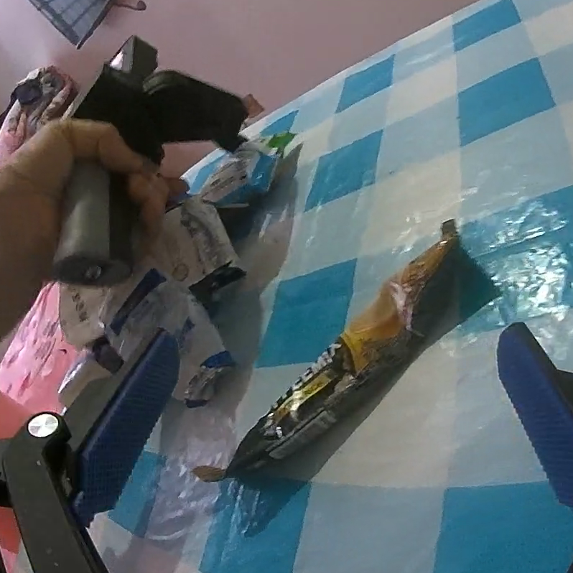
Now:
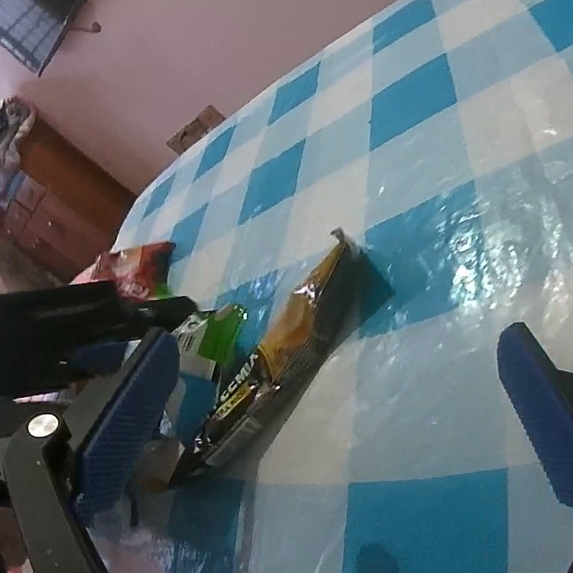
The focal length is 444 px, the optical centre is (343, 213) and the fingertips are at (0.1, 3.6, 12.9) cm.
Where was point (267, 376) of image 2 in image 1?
[350, 368]
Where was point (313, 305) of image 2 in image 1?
[412, 297]
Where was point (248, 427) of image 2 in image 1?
[322, 420]
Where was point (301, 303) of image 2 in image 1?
[394, 294]
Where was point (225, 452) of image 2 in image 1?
[292, 444]
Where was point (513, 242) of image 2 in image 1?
out of view
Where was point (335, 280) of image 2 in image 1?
[441, 273]
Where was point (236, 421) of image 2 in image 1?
[310, 412]
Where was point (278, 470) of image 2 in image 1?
[355, 467]
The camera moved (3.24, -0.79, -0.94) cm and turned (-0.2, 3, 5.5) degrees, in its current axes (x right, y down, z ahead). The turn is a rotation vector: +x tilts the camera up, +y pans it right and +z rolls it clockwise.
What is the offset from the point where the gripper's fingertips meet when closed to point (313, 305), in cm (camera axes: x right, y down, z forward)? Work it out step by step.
Same point in image 1: (412, 297)
Lens distortion: small
Without the rotation = (412, 297) rotated by (0.2, -3, -5.5) degrees = (396, 289)
Shift in x = 396 − 313 = 83 px
Pixels from centre = 396 − 343 = 53 px
Depth = (focal length × move right − pixels from centre × move ahead) / shift = (444 × 3.24 − 53 × (-0.94)) / 83 = (1438.56 − (-49.82)) / 83 = 1488.38 / 83 = 17.9 cm
Right of the camera = (x − centre x) × depth / focal length = (313 − 343) × 17.9 / 444 = -1.2 cm
Down from the camera = (y − centre y) × depth / focal length = (305 − 213) × 17.9 / 444 = 3.7 cm
From the fingertips = (right, down, depth) − fingertips = (-1.2, 3.7, 17.9) − (0.1, 3.6, 12.9) = (-1.3, 0.1, 5.0) cm
Would closing now pinch that exact spot? no
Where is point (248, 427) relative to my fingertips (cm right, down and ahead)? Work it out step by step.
Same point in image 1: (322, 420)
Lens distortion: too large to triangulate
Depth ≈ 16.4 cm
Right of the camera ≈ -3.9 cm
Down from the camera ≈ 8.8 cm
From the fingertips = (right, down, depth) − fingertips = (-3.9, 8.8, 16.4) − (0.1, 3.6, 12.9) = (-4.0, 5.2, 3.5) cm
Would closing now pinch that exact spot? no
